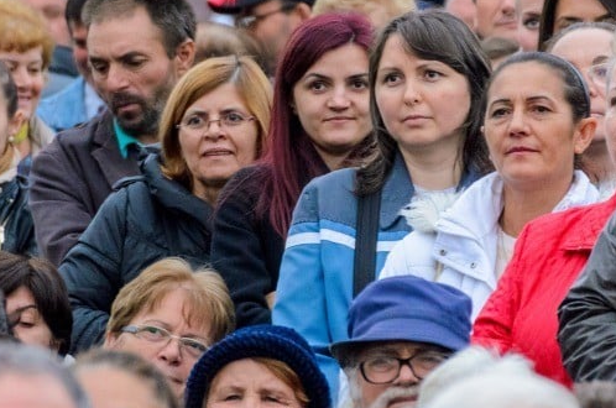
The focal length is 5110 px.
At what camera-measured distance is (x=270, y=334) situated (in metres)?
13.2

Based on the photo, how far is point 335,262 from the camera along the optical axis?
14279mm

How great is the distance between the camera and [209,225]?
15.8m

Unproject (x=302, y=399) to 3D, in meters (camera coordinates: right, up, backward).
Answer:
(-0.01, -0.51, -13.31)

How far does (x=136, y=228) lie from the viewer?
15854 mm

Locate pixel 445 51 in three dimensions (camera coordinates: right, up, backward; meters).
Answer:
(0.40, 0.44, -14.65)

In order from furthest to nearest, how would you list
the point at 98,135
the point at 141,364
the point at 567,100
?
the point at 98,135 → the point at 567,100 → the point at 141,364

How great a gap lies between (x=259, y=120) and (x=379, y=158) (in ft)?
4.41

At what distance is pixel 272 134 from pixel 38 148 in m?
3.04

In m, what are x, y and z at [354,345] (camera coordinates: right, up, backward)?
(0.12, -0.36, -13.00)

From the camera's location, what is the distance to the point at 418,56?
48.0 ft

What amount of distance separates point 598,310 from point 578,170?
2130 mm

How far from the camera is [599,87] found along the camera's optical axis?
1486 cm

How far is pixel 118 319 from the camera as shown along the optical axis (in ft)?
48.4

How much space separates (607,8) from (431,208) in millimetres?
1990

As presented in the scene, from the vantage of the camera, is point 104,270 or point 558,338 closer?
point 558,338

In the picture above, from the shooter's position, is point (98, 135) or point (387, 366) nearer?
point (387, 366)

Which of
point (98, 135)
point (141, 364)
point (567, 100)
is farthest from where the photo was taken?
point (98, 135)

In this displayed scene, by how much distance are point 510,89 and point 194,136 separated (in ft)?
6.77

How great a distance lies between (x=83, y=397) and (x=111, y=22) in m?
7.36

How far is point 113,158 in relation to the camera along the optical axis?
17132 mm

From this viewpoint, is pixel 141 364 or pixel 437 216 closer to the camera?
pixel 141 364

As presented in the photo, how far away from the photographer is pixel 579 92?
552 inches
